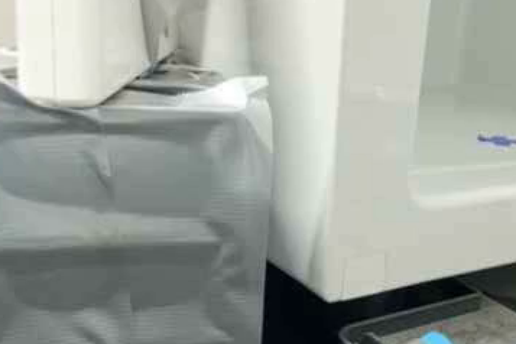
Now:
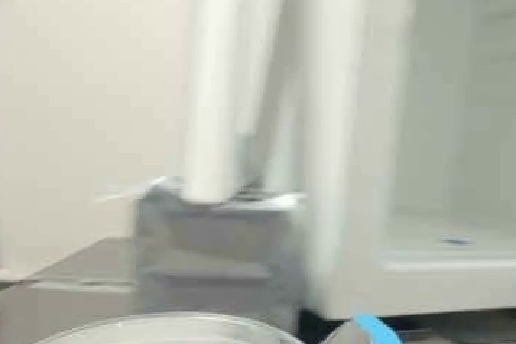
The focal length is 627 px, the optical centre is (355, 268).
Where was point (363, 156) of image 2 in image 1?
out of view
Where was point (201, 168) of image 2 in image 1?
[42, 26]
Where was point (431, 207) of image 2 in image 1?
[437, 86]
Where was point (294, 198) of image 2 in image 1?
[246, 88]
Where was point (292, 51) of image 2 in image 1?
out of view
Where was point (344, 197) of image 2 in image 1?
[344, 80]
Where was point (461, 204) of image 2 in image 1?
[479, 80]
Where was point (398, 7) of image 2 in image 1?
out of view
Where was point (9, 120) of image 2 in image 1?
out of view
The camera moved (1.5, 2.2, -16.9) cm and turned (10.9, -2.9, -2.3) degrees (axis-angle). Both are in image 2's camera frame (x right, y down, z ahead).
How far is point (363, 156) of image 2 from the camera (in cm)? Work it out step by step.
Same point in image 1: out of view, so can't triangulate
Depth by eye ≈ 37.2 cm
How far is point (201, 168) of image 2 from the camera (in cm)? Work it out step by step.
Same point in image 1: (42, 26)
Lens distortion: small
With the camera's turn undone = (42, 26) rotated by (-10.9, 2.9, 2.3) degrees = (103, 148)
Disparity in x = 103 − 201 = -98 px
Pixels from centre = 103 − 355 = -252 px
Depth = (focal length × move right − pixels from centre × move ahead) ÷ disparity = (627 × 1.5 − (-252) × (-16.9)) ÷ (-98) = (940.5 − 4258.8) ÷ (-98) = -3318.3 ÷ (-98) = 33.9 cm
